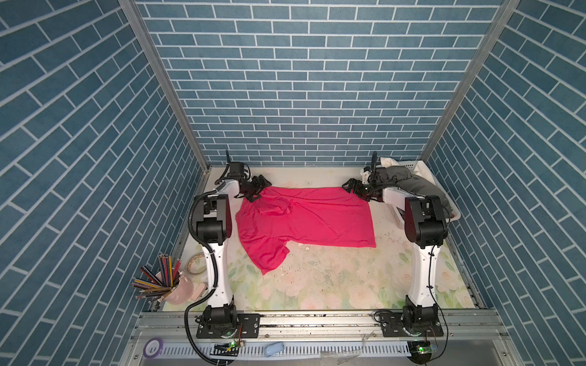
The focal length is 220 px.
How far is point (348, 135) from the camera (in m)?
1.11
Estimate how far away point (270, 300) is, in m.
0.81
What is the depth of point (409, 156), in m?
1.23
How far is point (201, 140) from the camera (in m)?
1.13
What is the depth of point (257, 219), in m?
1.02
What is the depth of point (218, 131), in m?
1.10
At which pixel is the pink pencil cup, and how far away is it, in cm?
(182, 294), 79.2 cm
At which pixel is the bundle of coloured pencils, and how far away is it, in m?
(168, 276), 0.761 m
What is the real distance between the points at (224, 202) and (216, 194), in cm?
6.4
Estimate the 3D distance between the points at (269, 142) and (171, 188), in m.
0.49
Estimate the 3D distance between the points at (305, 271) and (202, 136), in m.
0.81
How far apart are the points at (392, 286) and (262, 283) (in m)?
0.49
